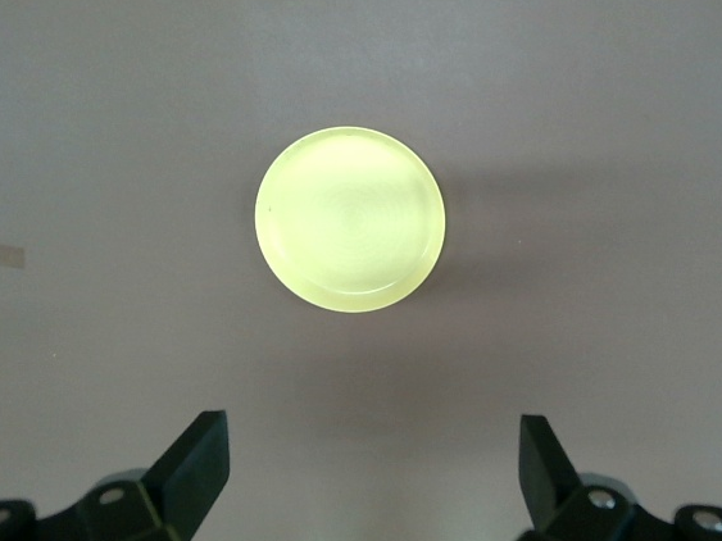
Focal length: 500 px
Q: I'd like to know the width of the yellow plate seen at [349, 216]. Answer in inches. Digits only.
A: 7
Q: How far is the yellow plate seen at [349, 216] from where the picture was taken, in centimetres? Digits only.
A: 50
